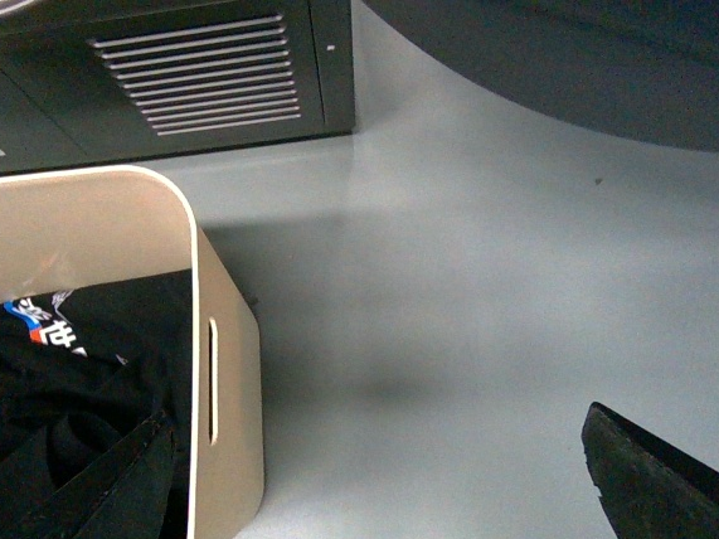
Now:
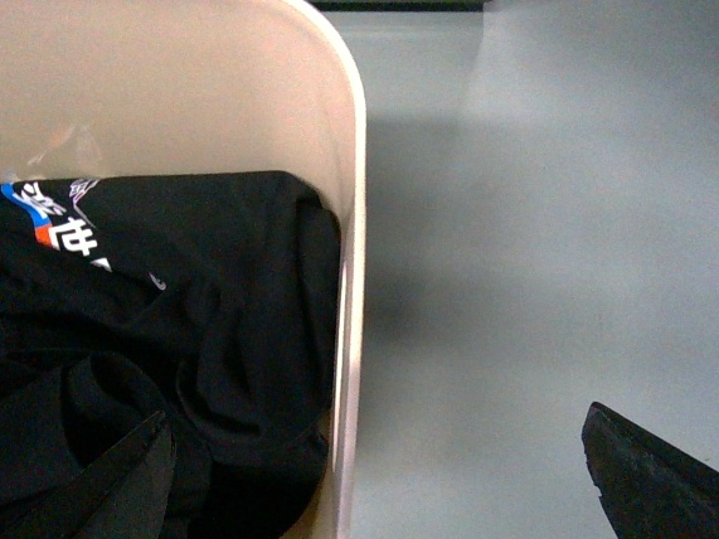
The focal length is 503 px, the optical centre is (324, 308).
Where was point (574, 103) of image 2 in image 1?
[427, 194]
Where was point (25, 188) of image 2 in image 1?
[21, 303]
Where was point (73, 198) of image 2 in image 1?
[55, 305]
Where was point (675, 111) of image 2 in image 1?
[502, 191]
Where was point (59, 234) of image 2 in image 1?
[47, 334]
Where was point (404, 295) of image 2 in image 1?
[314, 351]
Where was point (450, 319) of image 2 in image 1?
[351, 365]
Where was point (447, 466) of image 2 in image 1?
[361, 484]
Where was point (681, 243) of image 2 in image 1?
[522, 286]
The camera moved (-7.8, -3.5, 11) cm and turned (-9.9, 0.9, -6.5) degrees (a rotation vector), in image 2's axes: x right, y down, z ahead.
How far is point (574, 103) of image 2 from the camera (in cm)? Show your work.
Match in image 1: (427, 194)
Lens distortion: small
With the camera's turn undone = (427, 194) rotated by (9.9, -0.9, 6.5) degrees = (442, 112)
Parallax in x = 442 − 574 = -132 px
Pixels from centre = 442 − 324 = 118 px
Depth = (focal length × move right − pixels from centre × move ahead) / parallax = (503 × (-7.8) − 118 × 11) / (-132) = (-3923.4 − 1298) / (-132) = -5221.4 / (-132) = 39.6 cm
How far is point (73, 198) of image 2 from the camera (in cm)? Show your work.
Match in image 1: (55, 305)
Lens distortion: small
With the camera's turn undone = (55, 305) rotated by (9.9, -0.9, 6.5) degrees = (46, 185)
Parallax in x = 46 − 73 = -27 px
Pixels from centre = 46 − 324 = -278 px
Depth = (focal length × move right − pixels from centre × move ahead) / parallax = (503 × (-7.8) − (-278) × 11) / (-27) = (-3923.4 − (-3058)) / (-27) = -865.4 / (-27) = 32.1 cm
